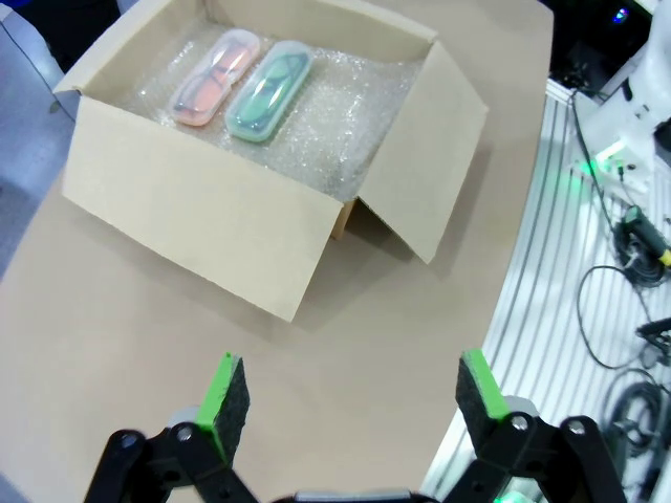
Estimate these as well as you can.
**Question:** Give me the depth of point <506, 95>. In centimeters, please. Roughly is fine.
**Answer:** Around 51 cm.

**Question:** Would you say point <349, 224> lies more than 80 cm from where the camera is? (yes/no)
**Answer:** No.

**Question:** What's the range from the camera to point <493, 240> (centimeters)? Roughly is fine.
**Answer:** Around 44 cm.

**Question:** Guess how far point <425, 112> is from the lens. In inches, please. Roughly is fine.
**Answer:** Around 15 in.

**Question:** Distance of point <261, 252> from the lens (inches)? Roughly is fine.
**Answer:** Around 14 in.

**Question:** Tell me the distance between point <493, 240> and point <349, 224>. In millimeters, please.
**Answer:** Around 180 mm.

